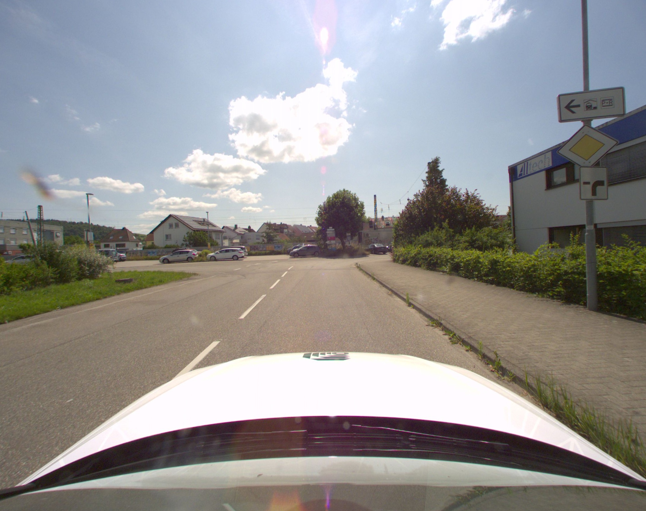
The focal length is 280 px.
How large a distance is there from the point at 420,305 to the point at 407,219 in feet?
47.7

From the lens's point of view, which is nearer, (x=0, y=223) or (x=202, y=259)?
(x=202, y=259)

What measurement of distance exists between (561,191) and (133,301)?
61.4 feet

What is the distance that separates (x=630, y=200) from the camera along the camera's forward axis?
1029 cm

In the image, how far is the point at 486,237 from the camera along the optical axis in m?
15.3

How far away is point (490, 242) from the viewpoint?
50.8 feet

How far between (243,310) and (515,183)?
17.2 m

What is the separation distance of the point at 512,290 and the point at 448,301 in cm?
198

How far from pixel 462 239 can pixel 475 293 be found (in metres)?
9.67

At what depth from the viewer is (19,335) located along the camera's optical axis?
6.13m

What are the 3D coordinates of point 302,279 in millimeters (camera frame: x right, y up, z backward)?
(-960, -1073, -13110)

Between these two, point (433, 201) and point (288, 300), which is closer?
point (288, 300)

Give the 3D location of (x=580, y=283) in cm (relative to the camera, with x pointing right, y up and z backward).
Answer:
(495, -52, -543)

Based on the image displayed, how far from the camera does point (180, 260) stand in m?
33.7

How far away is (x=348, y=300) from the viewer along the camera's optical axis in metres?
7.84

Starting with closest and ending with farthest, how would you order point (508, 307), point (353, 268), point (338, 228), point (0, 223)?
1. point (508, 307)
2. point (353, 268)
3. point (338, 228)
4. point (0, 223)

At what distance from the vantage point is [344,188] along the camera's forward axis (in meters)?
39.7

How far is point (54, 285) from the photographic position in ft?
47.6

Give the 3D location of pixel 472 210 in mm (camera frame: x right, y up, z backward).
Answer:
(10305, 3087, -19276)

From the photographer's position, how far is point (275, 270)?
19.3 meters

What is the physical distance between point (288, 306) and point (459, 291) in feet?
15.2

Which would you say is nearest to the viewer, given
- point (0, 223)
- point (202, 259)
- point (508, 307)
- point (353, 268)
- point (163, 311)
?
point (508, 307)

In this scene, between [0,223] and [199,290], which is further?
[0,223]
